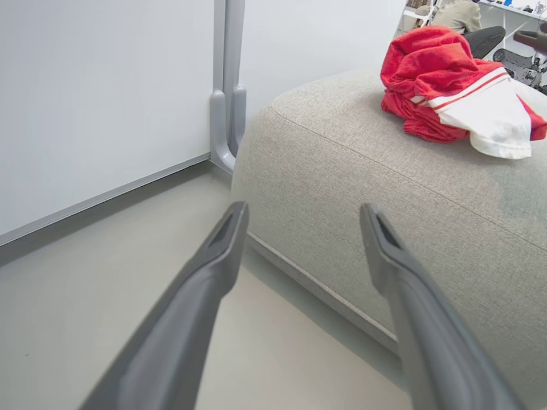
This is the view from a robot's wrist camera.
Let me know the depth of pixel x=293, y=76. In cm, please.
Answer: roughly 83.0 centimetres
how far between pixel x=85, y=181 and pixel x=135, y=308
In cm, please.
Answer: roughly 24.8 centimetres
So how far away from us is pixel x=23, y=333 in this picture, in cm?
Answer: roughly 43.0 centimetres
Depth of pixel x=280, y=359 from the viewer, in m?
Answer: roughly 0.457 metres
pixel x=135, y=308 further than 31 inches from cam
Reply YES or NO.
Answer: NO
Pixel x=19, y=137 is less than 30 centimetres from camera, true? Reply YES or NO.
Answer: NO
